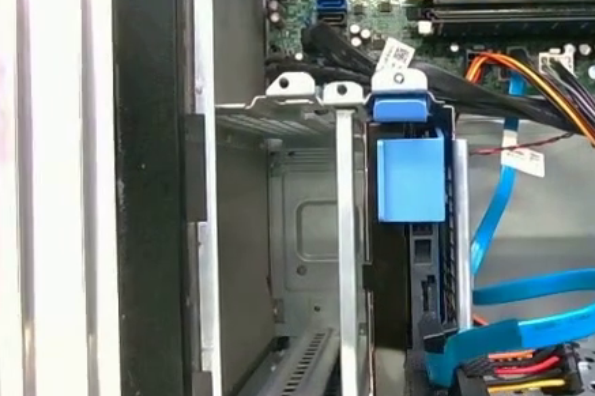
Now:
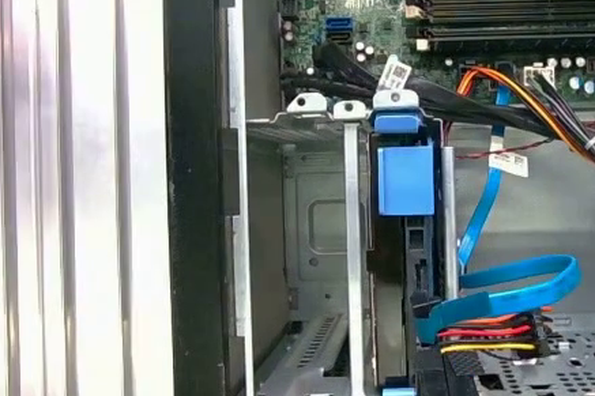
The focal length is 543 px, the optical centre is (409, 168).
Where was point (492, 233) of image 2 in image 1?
[501, 238]
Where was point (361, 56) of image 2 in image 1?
[356, 40]
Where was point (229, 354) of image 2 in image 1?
[192, 394]
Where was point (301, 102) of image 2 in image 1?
[284, 84]
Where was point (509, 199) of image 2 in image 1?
[522, 201]
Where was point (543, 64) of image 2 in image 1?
[560, 51]
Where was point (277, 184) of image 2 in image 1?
[260, 183]
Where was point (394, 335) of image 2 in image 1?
[395, 366]
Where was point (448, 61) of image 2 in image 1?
[454, 47]
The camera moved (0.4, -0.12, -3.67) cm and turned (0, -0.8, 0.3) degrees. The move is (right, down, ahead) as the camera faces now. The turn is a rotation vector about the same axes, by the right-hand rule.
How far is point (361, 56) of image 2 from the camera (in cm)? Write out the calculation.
Match in image 1: (356, 40)
Lens distortion: small
Without the rotation = (356, 40) rotated by (0, 0.8, -0.3) degrees = (363, 40)
Shift in y = 40 - 56 = -16 px
Pixels from centre = 40 - 168 = -128 px
Depth = (focal length * move down - pixels from centre * move ahead) / shift = (543 * (-0.12) - (-128) * (-3.67)) / (-16) = (-65.16 - 469.76) / (-16) = -534.92 / (-16) = 33.4 cm
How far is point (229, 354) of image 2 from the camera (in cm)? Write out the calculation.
Match in image 1: (192, 394)
Lens distortion: small
Without the rotation = (192, 394) rotated by (0, 0.8, -0.3) degrees = (202, 394)
Shift in y = 394 - 354 = 40 px
Pixels from centre = 394 - 168 = 226 px
Depth = (focal length * move down - pixels from centre * move ahead) / shift = (543 * (-0.12) - 226 * (-3.67)) / 40 = (-65.16 - (-829.42)) / 40 = 764.26 / 40 = 19.1 cm
